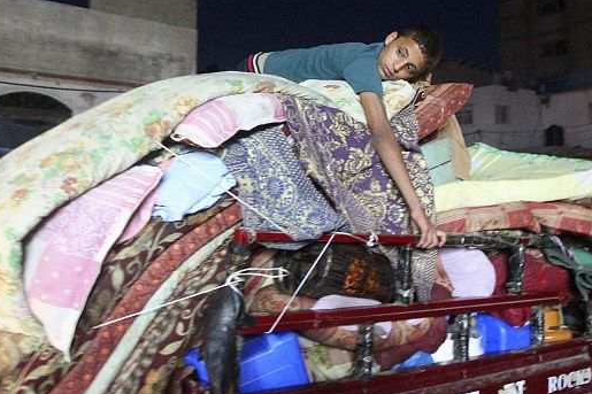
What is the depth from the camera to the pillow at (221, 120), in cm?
193.1
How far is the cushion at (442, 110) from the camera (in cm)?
282.8
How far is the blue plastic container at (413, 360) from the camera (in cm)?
249.0
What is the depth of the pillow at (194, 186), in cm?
194.3
